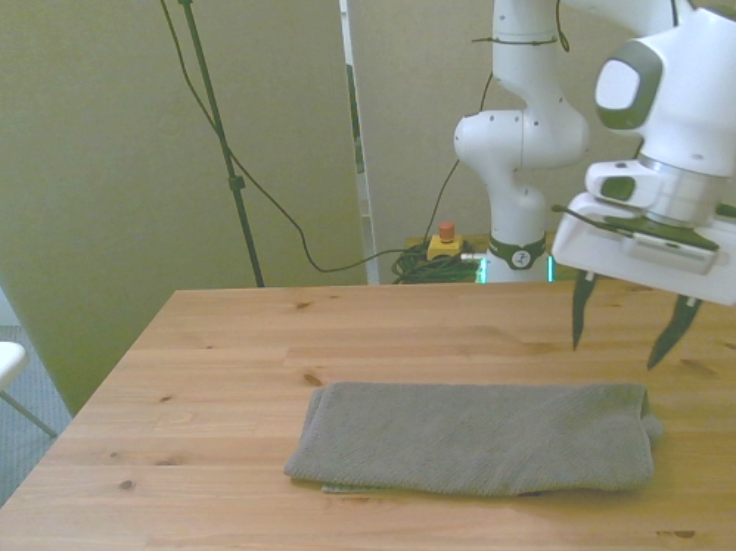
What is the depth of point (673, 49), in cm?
52.8
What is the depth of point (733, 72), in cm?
48.6
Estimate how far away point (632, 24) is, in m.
0.71
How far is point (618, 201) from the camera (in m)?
0.56
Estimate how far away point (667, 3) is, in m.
0.67
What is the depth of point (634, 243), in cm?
58.9
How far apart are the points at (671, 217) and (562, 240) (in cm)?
10.7
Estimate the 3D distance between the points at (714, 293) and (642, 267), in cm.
7.8
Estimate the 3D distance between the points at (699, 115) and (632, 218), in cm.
10.9
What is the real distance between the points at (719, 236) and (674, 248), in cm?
4.1
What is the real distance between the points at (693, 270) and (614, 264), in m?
0.08
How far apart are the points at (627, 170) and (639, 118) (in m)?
0.05
